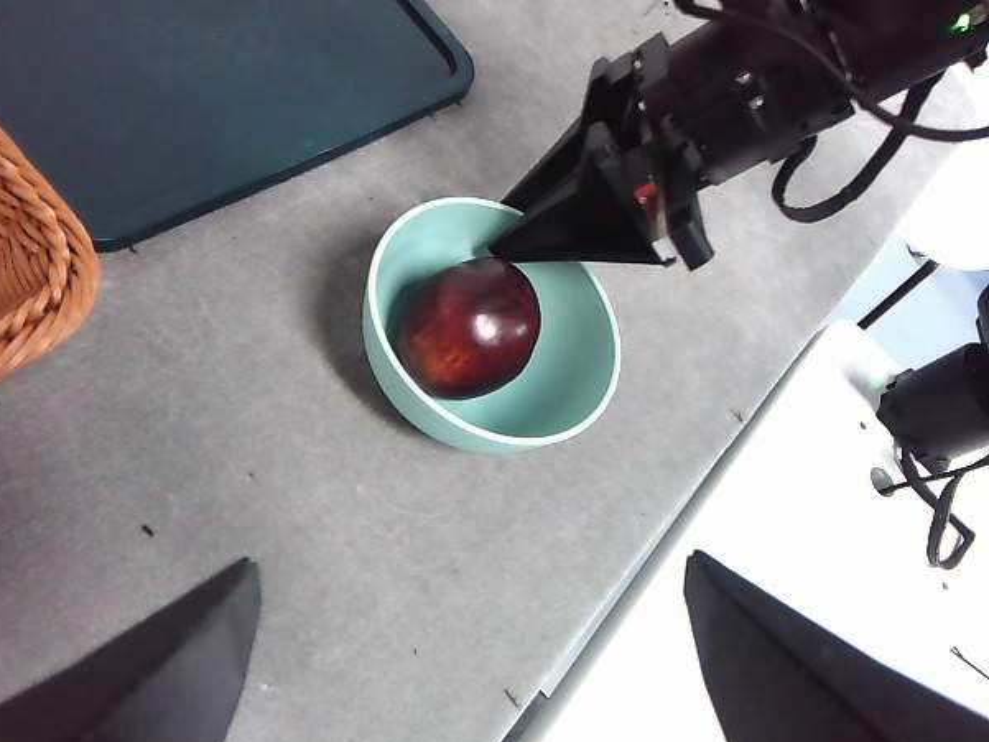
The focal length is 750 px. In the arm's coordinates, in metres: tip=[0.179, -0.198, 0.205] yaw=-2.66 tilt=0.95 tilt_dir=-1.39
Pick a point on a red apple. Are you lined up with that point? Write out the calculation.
Red apple: pixel (468, 333)
Spot straight below the gripper: (287, 720)
Gap right in the image ≈ 0.047 m
Gap up in the image ≈ 0.144 m
Image right, in the arm's axes = (cos(yaw), sin(yaw)) = (cos(-2.66), sin(-2.66)) = (-0.886, -0.463)
Image up, in the arm's axes = (-sin(yaw), cos(yaw)) = (0.463, -0.886)
Move = gap right × image right + gap up × image up = 0.047 × (-0.886, -0.463) + 0.144 × (0.463, -0.886) = (0.025, -0.149) m
Target = tip + move = (0.179, -0.198) + (0.025, -0.149) = (0.204, -0.347) m
Distance to move = √(0.025² + (-0.149)²) = 0.151 m
Lined up (within 0.02 m)? 0.151 ≥ 0.02, so no
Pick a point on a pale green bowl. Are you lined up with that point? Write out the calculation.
Pale green bowl: pixel (566, 385)
Spot straight below the gripper: (287, 720)
Gap right in the image ≈ 0.104 m
Gap up in the image ≈ 0.143 m
Image right, in the arm's axes = (cos(yaw), sin(yaw)) = (cos(-2.66), sin(-2.66)) = (-0.886, -0.463)
Image up, in the arm's axes = (-sin(yaw), cos(yaw)) = (0.463, -0.886)
Move = gap right × image right + gap up × image up = 0.104 × (-0.886, -0.463) + 0.143 × (0.463, -0.886) = (-0.026, -0.175) m
Target = tip + move = (0.179, -0.198) + (-0.026, -0.175) = (0.153, -0.373) m
Distance to move = √((-0.026)² + (-0.175)²) = 0.177 m
Lined up (within 0.02 m)? 0.177 ≥ 0.02, so no
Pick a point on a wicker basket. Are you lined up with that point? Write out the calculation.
Wicker basket: pixel (18, 270)
Spot straight below the gripper: (287, 720)
Gap right in the image ≈ -0.114 m
Gap up in the image ≈ 0.126 m
Image right, in the arm's axes = (cos(yaw), sin(yaw)) = (cos(-2.66), sin(-2.66)) = (-0.886, -0.463)
Image up, in the arm's axes = (-sin(yaw), cos(yaw)) = (0.463, -0.886)
Move = gap right × image right + gap up × image up = -0.114 × (-0.886, -0.463) + 0.126 × (0.463, -0.886) = (0.159, -0.059) m
Target = tip + move = (0.179, -0.198) + (0.159, -0.059) = (0.338, -0.257) m
Distance to move = √(0.159² + (-0.059)²) = 0.170 m
Lined up (within 0.02 m)? 0.170 ≥ 0.02, so no
